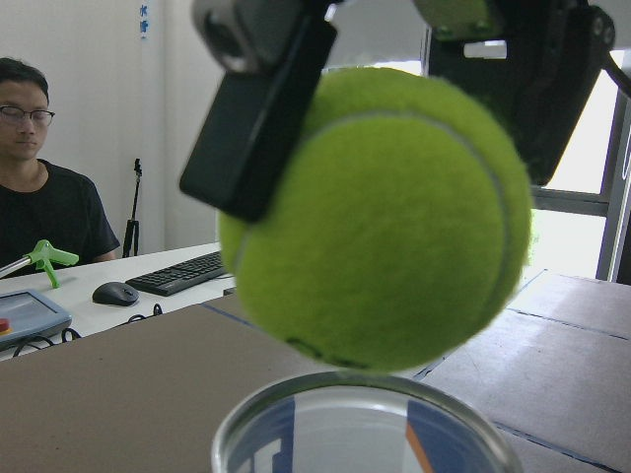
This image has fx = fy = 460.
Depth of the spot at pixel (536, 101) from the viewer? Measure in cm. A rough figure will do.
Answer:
22
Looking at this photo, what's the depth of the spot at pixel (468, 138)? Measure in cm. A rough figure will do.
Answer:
16
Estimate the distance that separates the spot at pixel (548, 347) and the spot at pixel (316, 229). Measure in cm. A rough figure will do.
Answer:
68
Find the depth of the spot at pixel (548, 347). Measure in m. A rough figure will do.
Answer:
0.71
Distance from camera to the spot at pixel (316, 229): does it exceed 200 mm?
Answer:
No
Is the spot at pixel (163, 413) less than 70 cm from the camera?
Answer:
Yes
